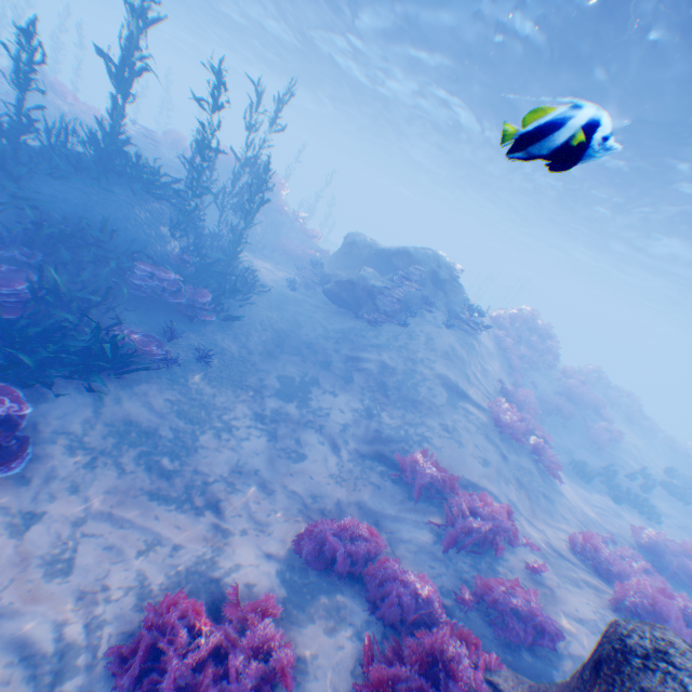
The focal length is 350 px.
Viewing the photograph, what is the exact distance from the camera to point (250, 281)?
14742 millimetres

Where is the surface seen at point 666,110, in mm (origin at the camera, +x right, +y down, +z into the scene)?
(11662, -8555, 12586)

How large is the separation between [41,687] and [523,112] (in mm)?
24274

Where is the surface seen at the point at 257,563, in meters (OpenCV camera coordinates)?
(-1.51, 3.73, 5.92)

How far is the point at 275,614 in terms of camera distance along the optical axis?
195 inches

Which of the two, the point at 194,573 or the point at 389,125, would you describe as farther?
the point at 389,125

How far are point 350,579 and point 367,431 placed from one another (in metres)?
4.03

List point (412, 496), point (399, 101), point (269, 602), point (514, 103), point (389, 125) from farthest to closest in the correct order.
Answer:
point (389, 125) → point (399, 101) → point (514, 103) → point (412, 496) → point (269, 602)

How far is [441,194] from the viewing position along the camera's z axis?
4803 cm

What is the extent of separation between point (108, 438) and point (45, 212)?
6104 mm

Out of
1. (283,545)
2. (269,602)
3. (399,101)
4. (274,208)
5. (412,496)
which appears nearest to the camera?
(269,602)

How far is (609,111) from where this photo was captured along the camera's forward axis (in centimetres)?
1423

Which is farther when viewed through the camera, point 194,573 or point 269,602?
point 194,573

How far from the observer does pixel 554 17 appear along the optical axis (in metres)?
11.3

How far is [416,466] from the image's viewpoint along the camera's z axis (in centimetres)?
858

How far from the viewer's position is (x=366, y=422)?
9969 mm

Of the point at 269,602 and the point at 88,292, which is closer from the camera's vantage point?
the point at 269,602

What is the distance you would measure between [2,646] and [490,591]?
6884 mm

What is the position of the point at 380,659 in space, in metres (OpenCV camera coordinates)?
(0.45, 4.14, 4.58)

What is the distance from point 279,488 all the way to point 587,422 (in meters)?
18.1

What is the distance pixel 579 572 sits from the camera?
7473 mm

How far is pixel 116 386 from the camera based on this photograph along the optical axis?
742 centimetres

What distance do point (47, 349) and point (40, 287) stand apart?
179cm
